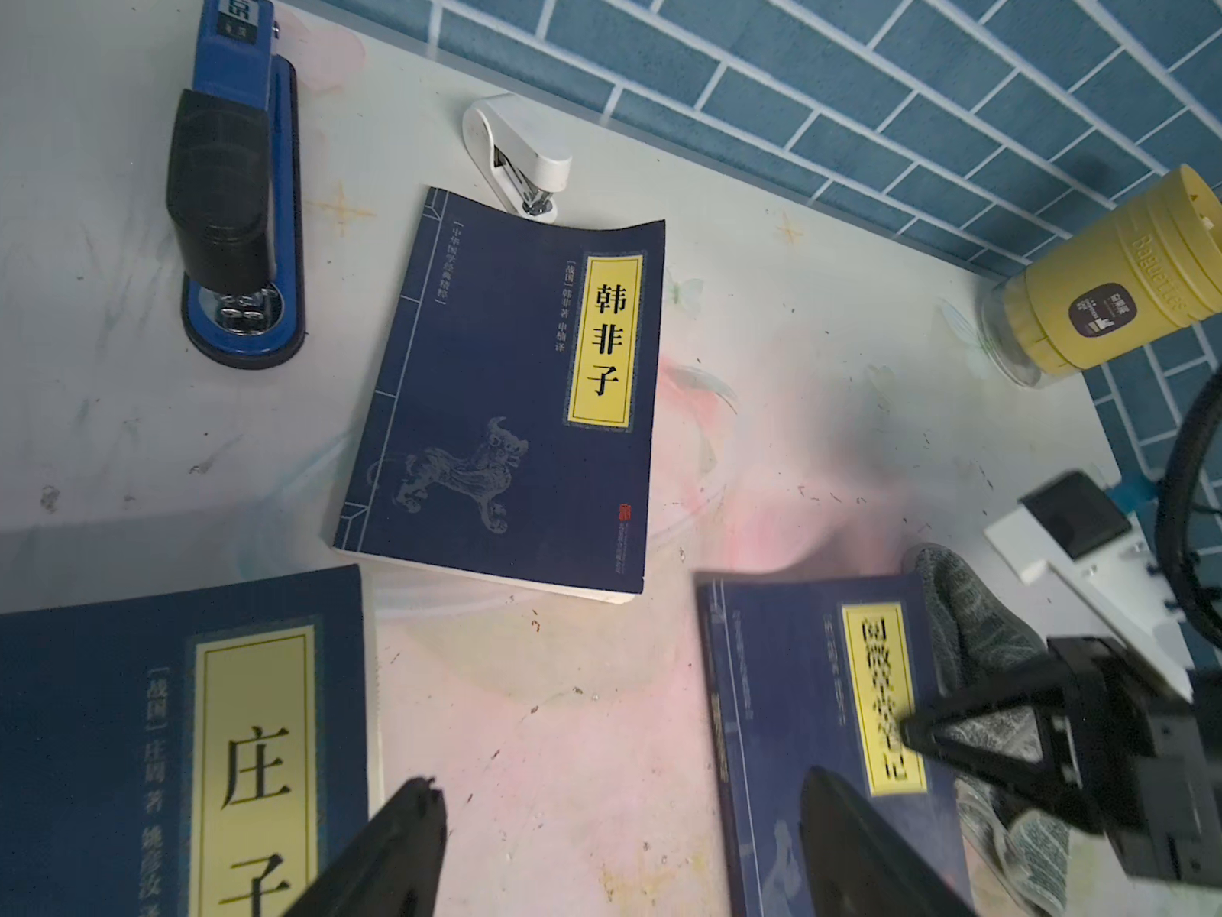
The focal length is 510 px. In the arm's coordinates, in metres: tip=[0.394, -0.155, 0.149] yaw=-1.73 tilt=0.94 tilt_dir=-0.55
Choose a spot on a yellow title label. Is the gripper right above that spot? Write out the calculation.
Yellow title label: at (875, 622)
Going straight down, the gripper lands at: (468, 739)
Error right in the picture: about 0.207 m
Error up in the picture: about 0.050 m
Picture right, in the arm's axes = (cos(yaw), sin(yaw)) = (cos(-1.73), sin(-1.73)) = (-0.159, -0.987)
Picture up, in the arm's axes = (-sin(yaw), cos(yaw)) = (0.987, -0.159)
Move = error right * picture right + error up * picture up = 0.207 * (-0.159, -0.987) + 0.050 * (0.987, -0.159) = (0.016, -0.212) m
New position = tip + move = (0.394, -0.155) + (0.016, -0.212) = (0.410, -0.367) m
Distance to move = sqrt(0.016^2 + (-0.212)^2) = 0.213 m
Lined up (within 0.02 m)? 0.213 >= 0.02, so no
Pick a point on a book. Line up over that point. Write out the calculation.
Book: at (498, 482)
Going straight down, the gripper lands at: (468, 739)
Error right in the picture: about 0.000 m
Error up in the picture: about 0.099 m
Picture right, in the arm's axes = (cos(yaw), sin(yaw)) = (cos(-1.73), sin(-1.73)) = (-0.159, -0.987)
Picture up, in the arm's axes = (-sin(yaw), cos(yaw)) = (0.987, -0.159)
Move = error right * picture right + error up * picture up = 0.000 * (-0.159, -0.987) + 0.099 * (0.987, -0.159) = (0.098, -0.016) m
New position = tip + move = (0.394, -0.155) + (0.098, -0.016) = (0.492, -0.171) m
Distance to move = sqrt(0.098^2 + (-0.016)^2) = 0.099 m
Lined up to begin with (within 0.02 m)? 0.099 >= 0.02, so no
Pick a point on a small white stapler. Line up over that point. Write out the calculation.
Small white stapler: at (513, 144)
Going straight down, the gripper lands at: (468, 739)
Error right in the picture: about -0.013 m (measured in the arm's xy plane; from this camera angle, the point appears right of the landing spot)
Error up in the picture: about 0.265 m
Picture right, in the arm's axes = (cos(yaw), sin(yaw)) = (cos(-1.73), sin(-1.73)) = (-0.159, -0.987)
Picture up, in the arm's axes = (-sin(yaw), cos(yaw)) = (0.987, -0.159)
Move = error right * picture right + error up * picture up = -0.013 * (-0.159, -0.987) + 0.265 * (0.987, -0.159) = (0.264, -0.029) m
New position = tip + move = (0.394, -0.155) + (0.264, -0.029) = (0.658, -0.184) m
Distance to move = sqrt(0.264^2 + (-0.029)^2) = 0.266 m
Lined up to begin with (within 0.02 m)? 0.266 >= 0.02, so no
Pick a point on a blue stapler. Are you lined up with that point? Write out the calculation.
Blue stapler: at (234, 186)
Going straight down, the gripper lands at: (468, 739)
Error right in the picture: about -0.107 m
Error up in the picture: about 0.164 m
Picture right, in the arm's axes = (cos(yaw), sin(yaw)) = (cos(-1.73), sin(-1.73)) = (-0.159, -0.987)
Picture up, in the arm's axes = (-sin(yaw), cos(yaw)) = (0.987, -0.159)
Move = error right * picture right + error up * picture up = -0.107 * (-0.159, -0.987) + 0.164 * (0.987, -0.159) = (0.179, 0.080) m
New position = tip + move = (0.394, -0.155) + (0.179, 0.080) = (0.573, -0.075) m
Distance to move = sqrt(0.179^2 + 0.080^2) = 0.196 m
Lined up (within 0.02 m)? 0.196 >= 0.02, so no
